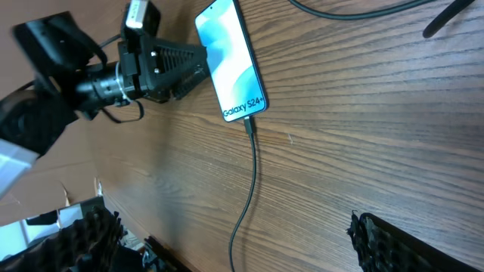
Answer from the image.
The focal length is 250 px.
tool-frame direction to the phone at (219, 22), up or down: Up
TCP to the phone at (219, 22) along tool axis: 0.29 metres
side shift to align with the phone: Left: 0.03 metres
